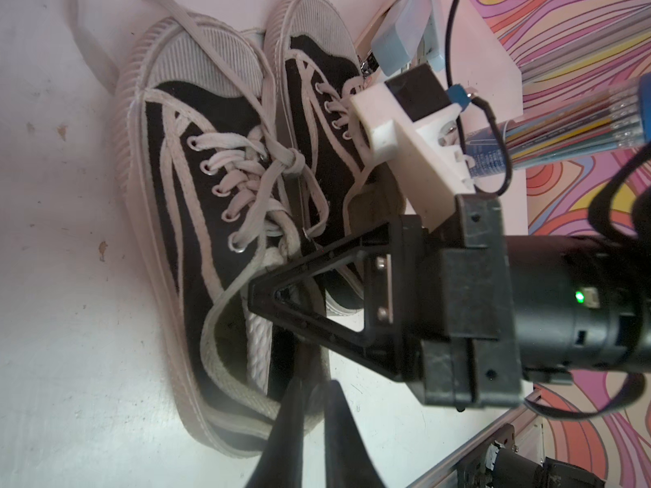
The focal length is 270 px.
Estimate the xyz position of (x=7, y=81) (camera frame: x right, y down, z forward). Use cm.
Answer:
(-15.6, -7.5, 12.4)

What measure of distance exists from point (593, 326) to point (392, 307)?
76 millimetres

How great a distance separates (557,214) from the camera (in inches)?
25.87

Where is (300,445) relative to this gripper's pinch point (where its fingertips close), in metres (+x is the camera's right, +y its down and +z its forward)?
(-0.001, -0.002, -0.027)

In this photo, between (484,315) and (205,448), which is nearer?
(484,315)

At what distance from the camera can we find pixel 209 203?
13.6 cm

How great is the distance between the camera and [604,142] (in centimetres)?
31.3

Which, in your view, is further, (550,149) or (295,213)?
(550,149)

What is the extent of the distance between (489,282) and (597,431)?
2.527 ft

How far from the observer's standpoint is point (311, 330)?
128 mm

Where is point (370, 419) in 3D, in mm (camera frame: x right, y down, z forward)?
(45, 170, 287)

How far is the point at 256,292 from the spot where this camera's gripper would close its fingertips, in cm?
5.2

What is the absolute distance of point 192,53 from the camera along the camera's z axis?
147 mm

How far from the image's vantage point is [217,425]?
0.465 ft

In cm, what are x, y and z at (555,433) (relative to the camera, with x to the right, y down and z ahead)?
(50.6, 39.3, 63.6)

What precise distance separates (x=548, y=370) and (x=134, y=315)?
21.1cm

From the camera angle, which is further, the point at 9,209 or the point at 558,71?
the point at 558,71

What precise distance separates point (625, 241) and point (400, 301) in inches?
4.10

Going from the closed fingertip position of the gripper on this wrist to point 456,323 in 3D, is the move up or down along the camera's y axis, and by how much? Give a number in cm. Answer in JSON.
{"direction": "up", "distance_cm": 2.3}

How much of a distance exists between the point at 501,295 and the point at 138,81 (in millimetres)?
183

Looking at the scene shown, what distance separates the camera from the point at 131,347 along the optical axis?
0.155 meters

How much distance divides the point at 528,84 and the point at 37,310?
978 mm

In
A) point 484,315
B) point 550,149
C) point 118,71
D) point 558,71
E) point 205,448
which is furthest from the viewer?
point 558,71

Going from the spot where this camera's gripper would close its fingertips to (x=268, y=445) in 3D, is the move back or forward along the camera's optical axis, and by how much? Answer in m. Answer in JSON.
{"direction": "back", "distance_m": 0.029}

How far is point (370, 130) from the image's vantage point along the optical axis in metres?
0.144

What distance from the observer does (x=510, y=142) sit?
1.213ft

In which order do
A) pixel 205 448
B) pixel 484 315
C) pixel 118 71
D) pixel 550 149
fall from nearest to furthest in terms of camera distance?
pixel 484 315, pixel 118 71, pixel 205 448, pixel 550 149
